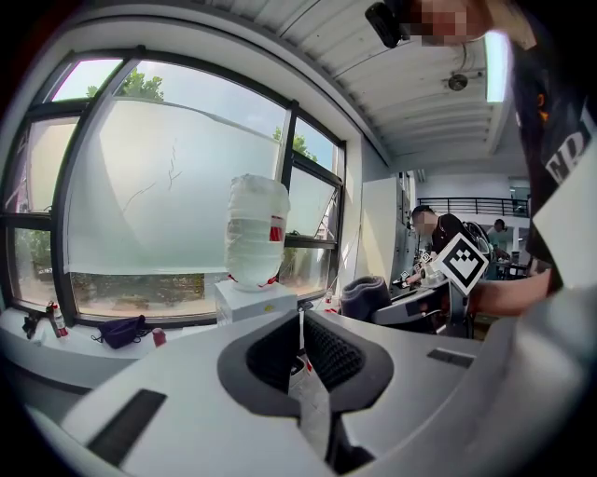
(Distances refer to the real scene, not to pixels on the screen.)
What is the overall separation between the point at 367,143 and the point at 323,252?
171.4 centimetres

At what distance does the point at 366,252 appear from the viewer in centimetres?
152.0

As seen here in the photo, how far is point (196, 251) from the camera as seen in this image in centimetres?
86.8

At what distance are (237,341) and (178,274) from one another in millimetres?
1128

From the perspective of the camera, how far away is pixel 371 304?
184 mm

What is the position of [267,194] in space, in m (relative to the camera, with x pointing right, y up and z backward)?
(-0.127, 0.178, -0.521)

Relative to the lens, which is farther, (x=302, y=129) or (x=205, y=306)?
(x=302, y=129)

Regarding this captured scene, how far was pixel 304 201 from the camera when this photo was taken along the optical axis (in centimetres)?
144.9

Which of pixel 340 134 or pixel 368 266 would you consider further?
pixel 340 134

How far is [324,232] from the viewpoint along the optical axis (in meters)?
1.73

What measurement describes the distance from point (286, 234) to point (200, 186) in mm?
825

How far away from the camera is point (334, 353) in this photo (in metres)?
0.07

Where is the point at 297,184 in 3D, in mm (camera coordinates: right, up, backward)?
(-32, 558, -1358)

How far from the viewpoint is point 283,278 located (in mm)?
1402

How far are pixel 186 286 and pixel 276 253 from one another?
83.2 centimetres

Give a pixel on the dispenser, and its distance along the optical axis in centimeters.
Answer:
(252,301), 48.1 centimeters

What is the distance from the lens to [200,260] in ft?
2.92

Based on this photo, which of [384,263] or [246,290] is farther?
[384,263]
